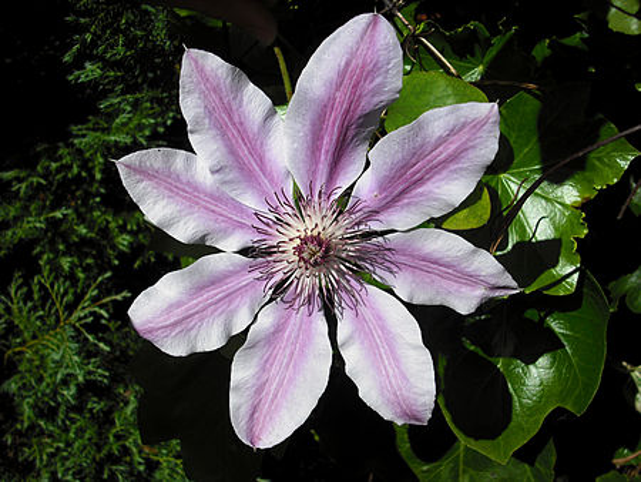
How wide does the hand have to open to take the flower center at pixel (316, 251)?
approx. 1.8 in

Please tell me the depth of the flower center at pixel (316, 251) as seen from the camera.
approx. 12.7 in

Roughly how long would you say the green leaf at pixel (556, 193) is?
approx. 2.8 in

